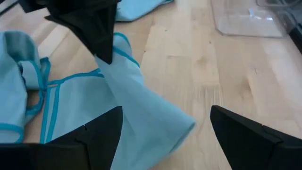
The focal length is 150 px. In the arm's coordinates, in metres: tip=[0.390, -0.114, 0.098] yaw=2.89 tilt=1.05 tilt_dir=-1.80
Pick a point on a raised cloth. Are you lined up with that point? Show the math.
Raised cloth: pixel (141, 108)
Going straight down, the gripper lands at: (162, 149)
Gap right in the image ~ -0.024 m
Gap up in the image ~ 0.037 m
Image right, in the arm's axes = (cos(yaw), sin(yaw)) = (cos(2.89), sin(2.89)) = (-0.969, 0.249)
Image up, in the arm's axes = (-sin(yaw), cos(yaw)) = (-0.249, -0.969)
Move = gap right * image right + gap up * image up = -0.024 * (-0.969, 0.249) + 0.037 * (-0.249, -0.969) = (0.014, -0.042) m
Goal = tip + move = (0.390, -0.114) + (0.014, -0.042) = (0.404, -0.156) m
Length of the move = sqrt(0.014**2 + (-0.042)**2) = 0.044 m
Lined up (within 0.02 m)? 0.044 >= 0.02, so no
